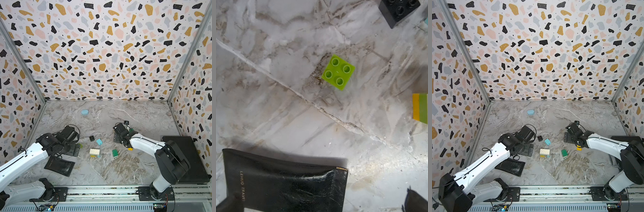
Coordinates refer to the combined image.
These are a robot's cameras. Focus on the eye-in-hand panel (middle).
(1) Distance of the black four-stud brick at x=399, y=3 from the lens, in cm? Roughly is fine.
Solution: 19 cm
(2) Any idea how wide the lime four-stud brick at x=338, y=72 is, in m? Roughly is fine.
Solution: 0.03 m
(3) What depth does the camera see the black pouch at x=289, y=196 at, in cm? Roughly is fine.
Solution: 22 cm
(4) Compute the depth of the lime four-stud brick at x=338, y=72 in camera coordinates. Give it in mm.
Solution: 201 mm
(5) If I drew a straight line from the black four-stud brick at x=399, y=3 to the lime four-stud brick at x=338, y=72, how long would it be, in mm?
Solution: 100 mm
